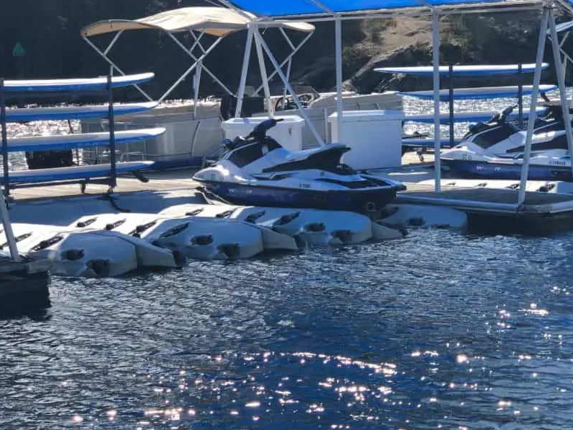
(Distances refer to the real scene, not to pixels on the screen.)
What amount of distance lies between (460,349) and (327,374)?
1.83m

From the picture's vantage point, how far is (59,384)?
12.8 metres

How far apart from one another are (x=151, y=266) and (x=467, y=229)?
21.9 ft

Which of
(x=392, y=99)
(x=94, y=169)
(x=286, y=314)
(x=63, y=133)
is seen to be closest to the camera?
(x=286, y=314)

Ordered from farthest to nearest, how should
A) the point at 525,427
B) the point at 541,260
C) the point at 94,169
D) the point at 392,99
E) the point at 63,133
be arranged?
the point at 63,133
the point at 392,99
the point at 94,169
the point at 541,260
the point at 525,427

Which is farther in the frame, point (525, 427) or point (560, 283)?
point (560, 283)

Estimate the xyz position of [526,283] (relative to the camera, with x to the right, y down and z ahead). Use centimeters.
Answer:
(366, 104, 1731)

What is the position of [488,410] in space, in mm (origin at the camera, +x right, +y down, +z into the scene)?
(2066, 1999, 11617)

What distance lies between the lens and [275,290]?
17.3m

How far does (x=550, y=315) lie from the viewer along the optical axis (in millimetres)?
15258

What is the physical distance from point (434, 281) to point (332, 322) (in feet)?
9.84

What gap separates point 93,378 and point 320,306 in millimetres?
4203

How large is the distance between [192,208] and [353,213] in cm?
318

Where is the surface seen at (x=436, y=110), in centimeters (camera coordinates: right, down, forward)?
(310, -215, 2331)

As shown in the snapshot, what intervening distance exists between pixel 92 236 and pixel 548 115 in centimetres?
1607

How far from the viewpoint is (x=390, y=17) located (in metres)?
26.1

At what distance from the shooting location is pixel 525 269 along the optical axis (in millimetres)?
18358

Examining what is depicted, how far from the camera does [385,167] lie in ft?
94.3

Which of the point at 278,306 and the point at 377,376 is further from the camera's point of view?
the point at 278,306

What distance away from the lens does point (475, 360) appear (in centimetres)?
1330

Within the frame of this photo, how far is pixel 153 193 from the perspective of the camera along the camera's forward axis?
24.3 meters

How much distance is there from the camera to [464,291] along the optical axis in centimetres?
1682
